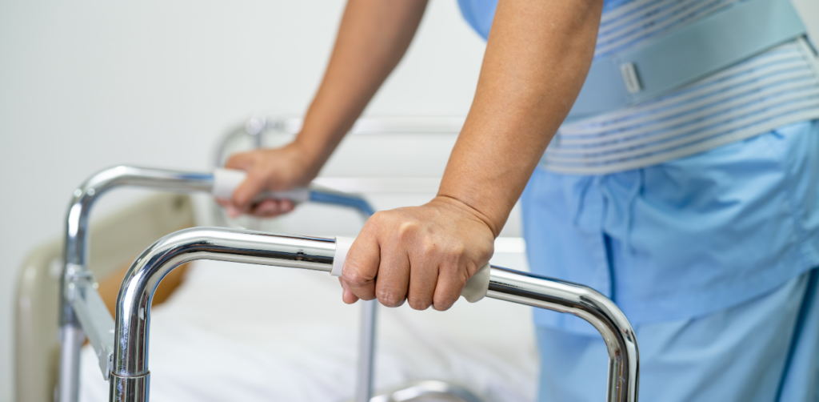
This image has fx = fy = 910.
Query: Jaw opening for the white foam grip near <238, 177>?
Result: 1.3 in
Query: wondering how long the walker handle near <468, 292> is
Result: 4.3 in
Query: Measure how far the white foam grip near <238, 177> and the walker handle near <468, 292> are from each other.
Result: 18.4 in
